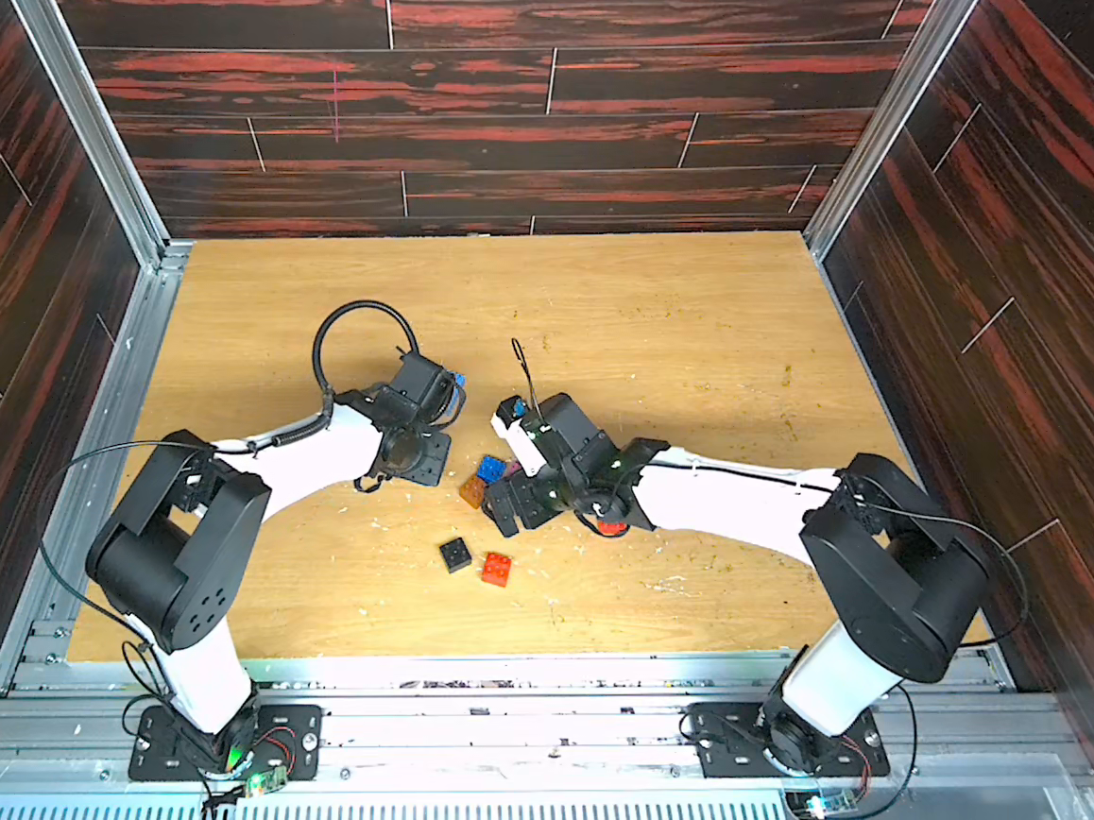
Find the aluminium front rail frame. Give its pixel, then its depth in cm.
(409, 735), 76.9 cm
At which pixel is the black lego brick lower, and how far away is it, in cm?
(453, 553), 86.8 cm
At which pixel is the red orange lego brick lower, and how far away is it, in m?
(496, 570), 0.857 m
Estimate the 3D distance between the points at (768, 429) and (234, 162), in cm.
90.9
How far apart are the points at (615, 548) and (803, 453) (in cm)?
31.6
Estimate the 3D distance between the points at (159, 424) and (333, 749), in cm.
51.0
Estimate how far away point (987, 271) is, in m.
0.854
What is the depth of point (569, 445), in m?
0.706
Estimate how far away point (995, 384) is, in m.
0.847
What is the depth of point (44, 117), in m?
0.958
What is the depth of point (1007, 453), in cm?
83.0
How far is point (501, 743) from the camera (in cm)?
76.9
